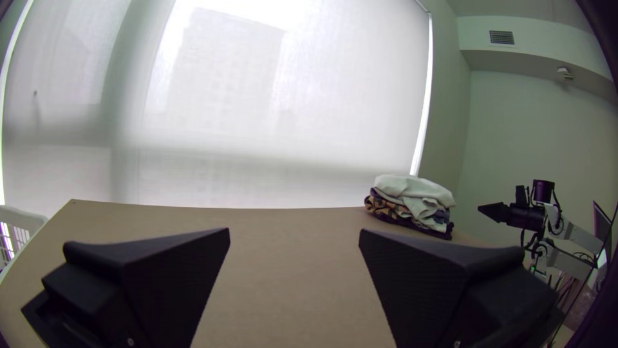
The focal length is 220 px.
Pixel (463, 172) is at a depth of 159 cm.
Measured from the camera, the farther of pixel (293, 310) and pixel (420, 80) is pixel (420, 80).
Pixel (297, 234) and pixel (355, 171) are 50 cm apart.
